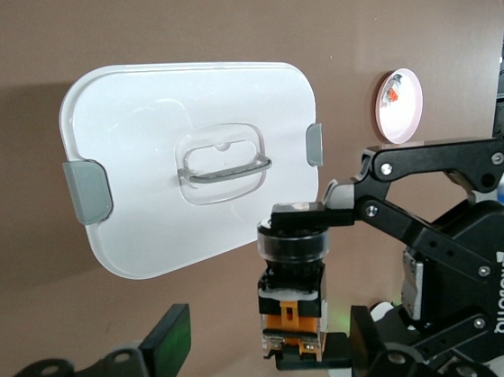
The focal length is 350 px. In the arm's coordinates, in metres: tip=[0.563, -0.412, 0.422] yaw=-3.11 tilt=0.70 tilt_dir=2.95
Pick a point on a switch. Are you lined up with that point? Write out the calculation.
Switch: at (290, 285)
Spot straight below the gripper: (262, 325)
Error right in the image ≈ 0.010 m
Error up in the image ≈ 0.022 m
Image right, in the arm's axes = (cos(yaw), sin(yaw)) = (cos(-3.11), sin(-3.11)) = (-1.000, -0.032)
Image up, in the arm's axes = (-sin(yaw), cos(yaw)) = (0.032, -1.000)
Move = error right · image right + error up · image up = 0.010 · (-1.000, -0.032) + 0.022 · (0.032, -1.000) = (-0.009, -0.022) m
Goal = tip + move = (0.563, -0.412) + (-0.009, -0.022) = (0.554, -0.434) m
Length of the move = √((-0.009)² + (-0.022)²) = 0.024 m
Lined up (within 0.02 m)? 0.024 ≥ 0.02, so no
